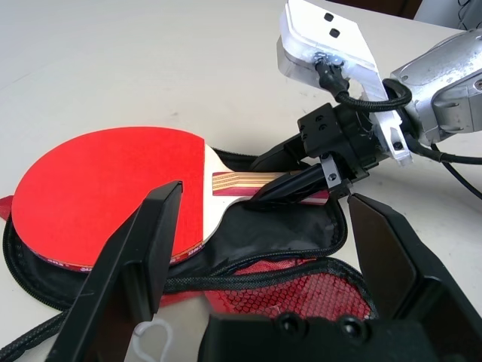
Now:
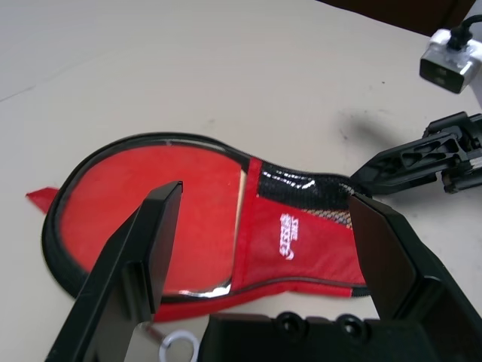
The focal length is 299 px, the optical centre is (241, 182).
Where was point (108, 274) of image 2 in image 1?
on the gripper
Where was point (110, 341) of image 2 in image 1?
on the gripper
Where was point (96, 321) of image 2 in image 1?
on the gripper
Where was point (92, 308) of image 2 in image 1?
on the gripper
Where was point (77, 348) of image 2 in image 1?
on the gripper
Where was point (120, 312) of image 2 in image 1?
on the gripper
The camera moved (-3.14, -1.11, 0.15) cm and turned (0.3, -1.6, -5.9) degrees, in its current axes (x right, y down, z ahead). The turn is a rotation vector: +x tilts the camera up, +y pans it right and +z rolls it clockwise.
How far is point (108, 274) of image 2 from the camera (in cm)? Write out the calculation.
Match in image 1: it moves with the camera, so can't triangulate
Depth ~ 7.3 cm
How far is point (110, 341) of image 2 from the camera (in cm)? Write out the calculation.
Match in image 1: it moves with the camera, so can't triangulate
Depth ~ 6.8 cm
